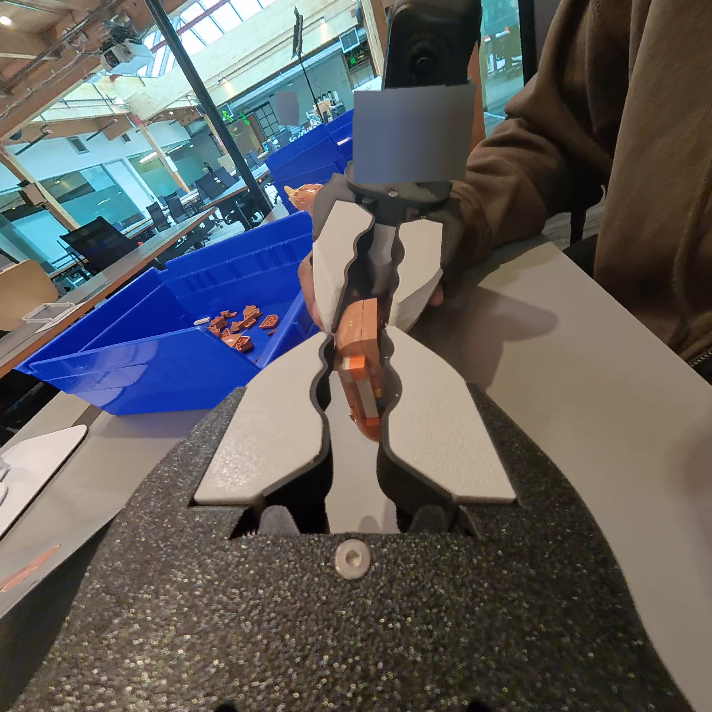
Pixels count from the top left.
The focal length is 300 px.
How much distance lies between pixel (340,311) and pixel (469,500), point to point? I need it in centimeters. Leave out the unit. 10.8
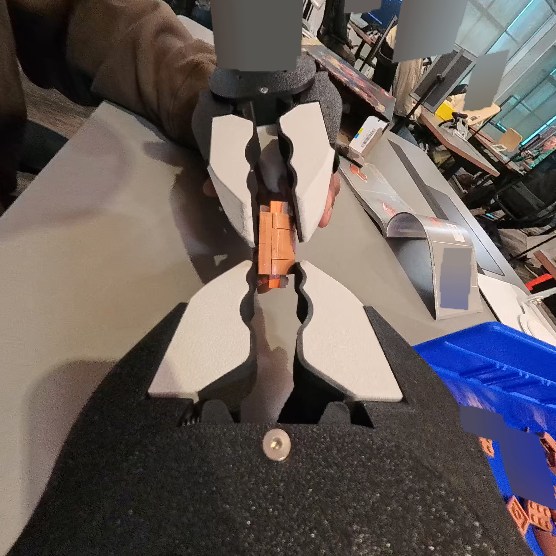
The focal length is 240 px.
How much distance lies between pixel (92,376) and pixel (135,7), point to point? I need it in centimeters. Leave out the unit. 32.0
